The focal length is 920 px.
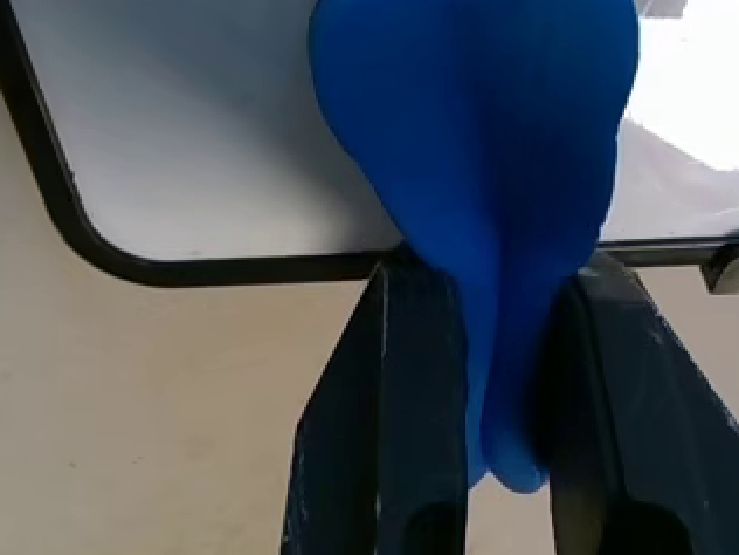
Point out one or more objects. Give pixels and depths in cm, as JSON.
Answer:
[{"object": "blue eraser", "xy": [482, 71], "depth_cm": 9.8}]

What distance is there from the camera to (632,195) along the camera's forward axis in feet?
0.43

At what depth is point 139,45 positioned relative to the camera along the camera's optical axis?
0.11 metres

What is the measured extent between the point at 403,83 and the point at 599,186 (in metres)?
0.03

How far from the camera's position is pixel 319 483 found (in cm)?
8.4

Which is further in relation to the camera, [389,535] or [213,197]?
[213,197]

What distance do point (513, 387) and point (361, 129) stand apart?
0.04 meters

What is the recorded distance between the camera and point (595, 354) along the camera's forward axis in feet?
0.31

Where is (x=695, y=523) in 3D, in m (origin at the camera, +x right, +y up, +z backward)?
(0.027, -0.020, -0.077)

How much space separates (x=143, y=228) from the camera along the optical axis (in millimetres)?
130

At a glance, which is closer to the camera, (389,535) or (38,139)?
(389,535)

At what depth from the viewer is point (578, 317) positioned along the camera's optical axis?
10.1 centimetres

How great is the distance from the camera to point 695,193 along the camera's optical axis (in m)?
0.13

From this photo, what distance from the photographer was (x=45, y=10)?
10.8 cm

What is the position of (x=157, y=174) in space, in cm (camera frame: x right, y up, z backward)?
(-2.8, 1.4, -12.4)

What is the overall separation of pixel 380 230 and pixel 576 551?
5.6 centimetres

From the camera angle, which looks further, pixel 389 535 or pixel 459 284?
pixel 459 284
